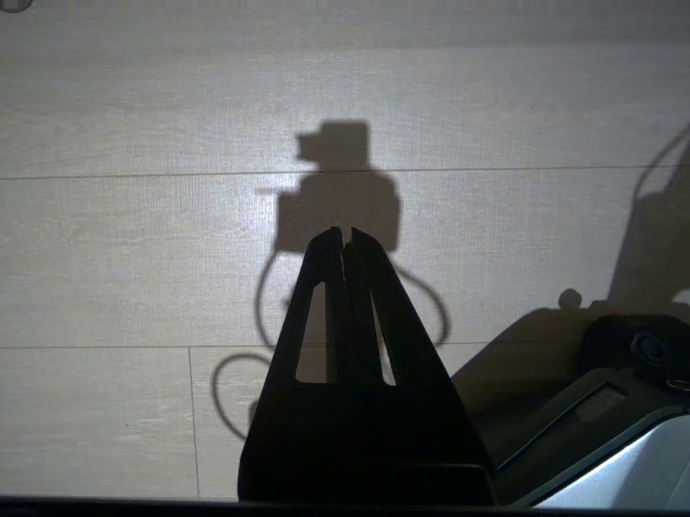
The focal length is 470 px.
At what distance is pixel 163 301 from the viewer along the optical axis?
0.522 meters

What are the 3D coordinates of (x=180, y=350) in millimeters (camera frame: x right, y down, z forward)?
(-193, 107, 532)

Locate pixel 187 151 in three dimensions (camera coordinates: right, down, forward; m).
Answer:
(-0.172, -0.117, 0.501)

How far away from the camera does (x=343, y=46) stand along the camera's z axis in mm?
497

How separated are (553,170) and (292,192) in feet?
0.933

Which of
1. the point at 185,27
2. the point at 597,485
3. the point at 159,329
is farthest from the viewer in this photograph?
the point at 159,329

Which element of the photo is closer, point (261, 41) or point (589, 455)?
point (589, 455)

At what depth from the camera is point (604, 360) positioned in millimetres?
492

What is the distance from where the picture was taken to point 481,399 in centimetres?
56.3

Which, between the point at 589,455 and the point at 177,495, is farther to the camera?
the point at 177,495

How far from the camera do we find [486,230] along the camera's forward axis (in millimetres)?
537

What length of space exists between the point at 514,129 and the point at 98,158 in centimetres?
45.3

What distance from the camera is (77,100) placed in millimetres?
485

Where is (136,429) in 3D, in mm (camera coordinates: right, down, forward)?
(-254, 209, 547)

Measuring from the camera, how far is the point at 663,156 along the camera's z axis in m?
0.539

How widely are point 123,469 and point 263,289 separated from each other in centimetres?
29.3

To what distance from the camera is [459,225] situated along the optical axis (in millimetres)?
534

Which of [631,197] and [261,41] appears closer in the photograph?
[261,41]

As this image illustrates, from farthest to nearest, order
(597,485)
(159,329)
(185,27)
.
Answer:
(159,329)
(185,27)
(597,485)

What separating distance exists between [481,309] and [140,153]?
419 millimetres

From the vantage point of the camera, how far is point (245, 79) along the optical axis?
495 millimetres

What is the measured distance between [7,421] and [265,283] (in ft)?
1.209

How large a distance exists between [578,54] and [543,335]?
306mm
